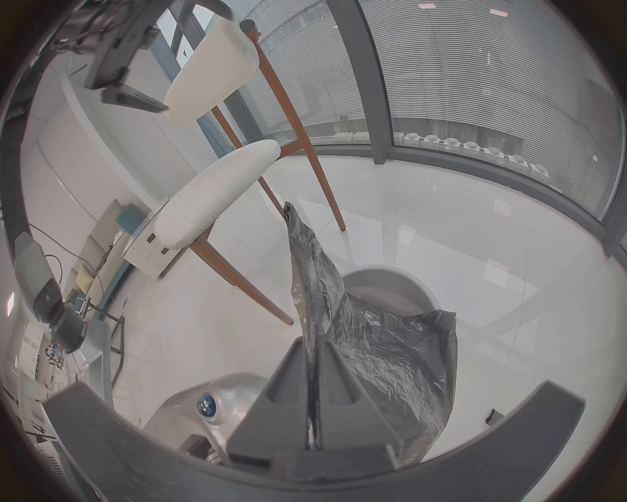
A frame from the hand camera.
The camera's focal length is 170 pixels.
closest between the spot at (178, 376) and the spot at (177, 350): spot at (178, 376)
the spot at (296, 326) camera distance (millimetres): 544
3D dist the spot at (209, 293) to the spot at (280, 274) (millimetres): 424
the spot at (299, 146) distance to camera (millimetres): 434
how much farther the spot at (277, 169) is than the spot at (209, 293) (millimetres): 702
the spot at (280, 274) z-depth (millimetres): 718
